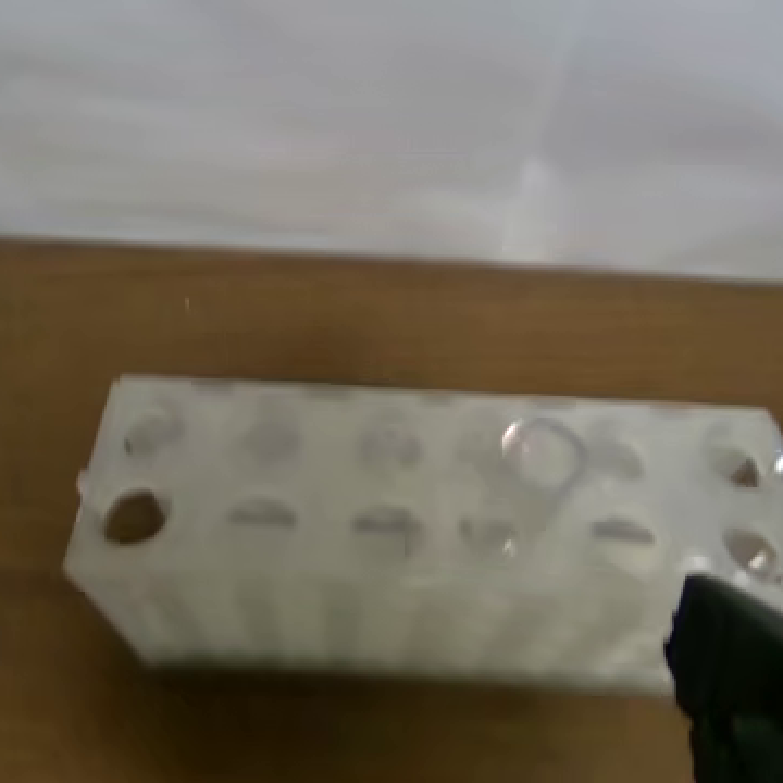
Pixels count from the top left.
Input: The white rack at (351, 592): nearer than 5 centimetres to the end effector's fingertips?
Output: Nope.
